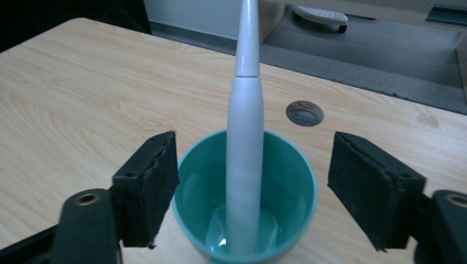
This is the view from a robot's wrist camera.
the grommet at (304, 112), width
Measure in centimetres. about 5.0 cm
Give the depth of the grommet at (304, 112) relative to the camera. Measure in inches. about 12.8 in
